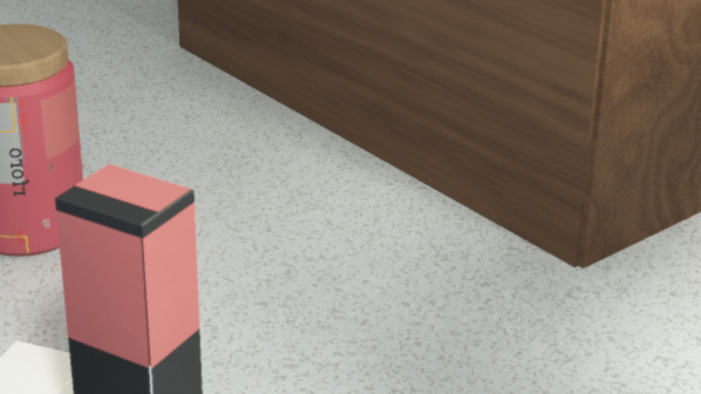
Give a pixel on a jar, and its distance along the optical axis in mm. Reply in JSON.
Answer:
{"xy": [14, 134], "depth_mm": 894}

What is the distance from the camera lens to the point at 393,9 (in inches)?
39.81

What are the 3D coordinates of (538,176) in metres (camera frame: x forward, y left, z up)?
(0.943, -0.128, 0.014)

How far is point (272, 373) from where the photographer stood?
832 millimetres

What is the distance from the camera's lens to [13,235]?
929mm

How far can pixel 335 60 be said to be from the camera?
108.6 cm

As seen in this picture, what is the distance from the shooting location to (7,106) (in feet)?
2.898

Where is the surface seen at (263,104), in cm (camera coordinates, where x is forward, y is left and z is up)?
(116.2, 7.3, 7.7)

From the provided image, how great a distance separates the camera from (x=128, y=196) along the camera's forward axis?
23.62 inches

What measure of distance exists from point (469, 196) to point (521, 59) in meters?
0.128

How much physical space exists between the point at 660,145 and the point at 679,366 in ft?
0.560

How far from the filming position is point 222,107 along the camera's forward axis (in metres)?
1.157

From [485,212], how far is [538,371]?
18.6 cm

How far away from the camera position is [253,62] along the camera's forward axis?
3.870 ft
